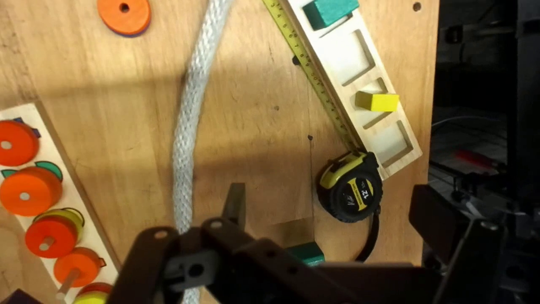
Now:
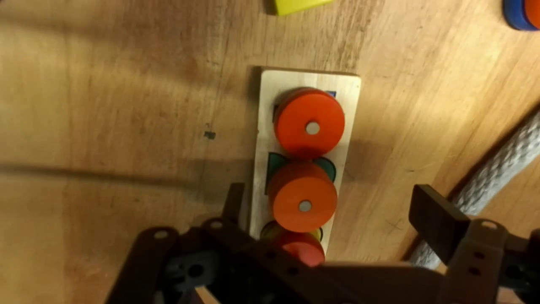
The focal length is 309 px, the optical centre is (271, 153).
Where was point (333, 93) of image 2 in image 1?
[19, 118]
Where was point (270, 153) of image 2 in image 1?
[2, 171]
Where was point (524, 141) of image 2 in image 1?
[182, 102]
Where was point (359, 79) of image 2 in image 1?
[32, 104]
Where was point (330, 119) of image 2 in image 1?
[17, 135]
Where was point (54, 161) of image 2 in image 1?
out of view
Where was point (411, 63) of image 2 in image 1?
[75, 81]
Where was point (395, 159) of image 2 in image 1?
[113, 145]
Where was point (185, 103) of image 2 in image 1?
out of view
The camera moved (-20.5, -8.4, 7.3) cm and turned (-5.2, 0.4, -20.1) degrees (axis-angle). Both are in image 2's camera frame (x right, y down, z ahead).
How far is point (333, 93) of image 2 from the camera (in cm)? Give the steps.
In image 1: (19, 118)
Lens distortion: small
Corrected for the turn = (19, 118) rotated by (5.2, -0.4, 20.1) degrees = (42, 1)
Disparity in x = 42 - 333 = -291 px
Pixels from centre = 42 - 271 = -229 px
Depth = (focal length · move right - pixels from centre · move ahead) / disparity = (309 · (-20.5) - (-229) · 7.3) / (-291) = (-6334.5 - (-1671.7)) / (-291) = -4662.8 / (-291) = 16.0 cm
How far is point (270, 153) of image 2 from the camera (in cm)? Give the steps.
In image 1: (2, 171)
Lens distortion: small
Corrected for the turn = (2, 171) rotated by (5.2, -0.4, 20.1) degrees = (10, 48)
Disparity in x = 10 - 270 = -260 px
Pixels from centre = 10 - 271 = -261 px
Depth = (focal length · move right - pixels from centre · move ahead) / disparity = (309 · (-20.5) - (-261) · 7.3) / (-260) = (-6334.5 - (-1905.3)) / (-260) = -4429.2 / (-260) = 17.0 cm
